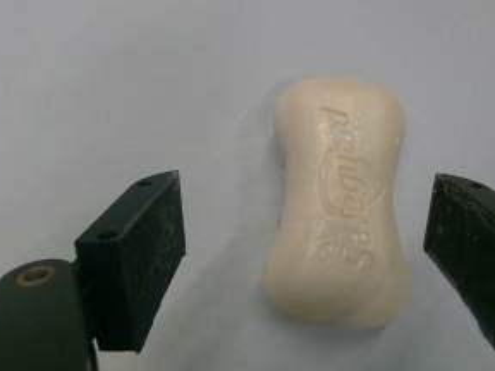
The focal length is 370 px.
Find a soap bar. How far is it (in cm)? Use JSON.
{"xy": [336, 268], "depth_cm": 11.9}
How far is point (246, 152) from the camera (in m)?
0.159
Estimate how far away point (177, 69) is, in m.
0.166
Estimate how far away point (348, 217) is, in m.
0.122
